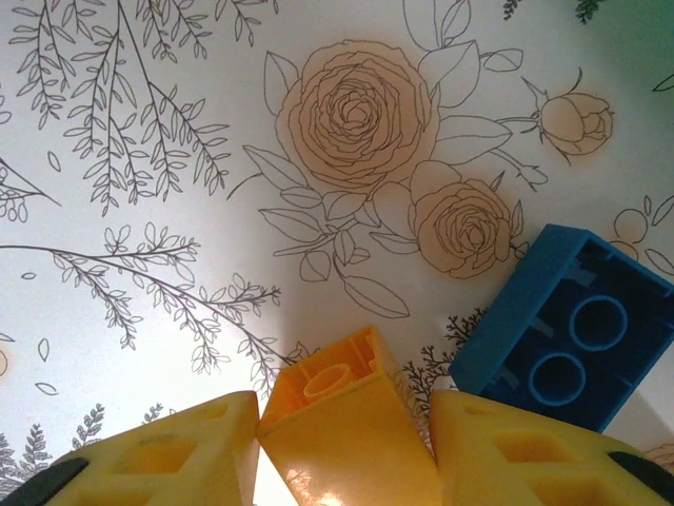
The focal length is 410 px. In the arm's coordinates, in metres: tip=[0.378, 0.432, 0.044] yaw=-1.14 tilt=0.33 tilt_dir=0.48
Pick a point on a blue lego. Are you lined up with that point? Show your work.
Blue lego: pixel (570, 337)
Spot straight below the gripper: (345, 409)
Gap right in the picture ≈ 0.052 m
Gap up in the picture ≈ 0.016 m
Picture right, in the arm's axes = (cos(yaw), sin(yaw)) = (cos(-1.14), sin(-1.14)) = (0.418, -0.909)
Picture up, in the arm's axes = (-sin(yaw), cos(yaw)) = (0.909, 0.418)
Move = gap right × picture right + gap up × picture up = 0.052 × (0.418, -0.909) + 0.016 × (0.909, 0.418) = (0.036, -0.041) m
Target = tip + move = (0.378, 0.432) + (0.036, -0.041) = (0.414, 0.391) m
Length of the move = √(0.036² + (-0.041)²) = 0.055 m
Lined up (within 0.02 m)? 0.055 ≥ 0.02, so no
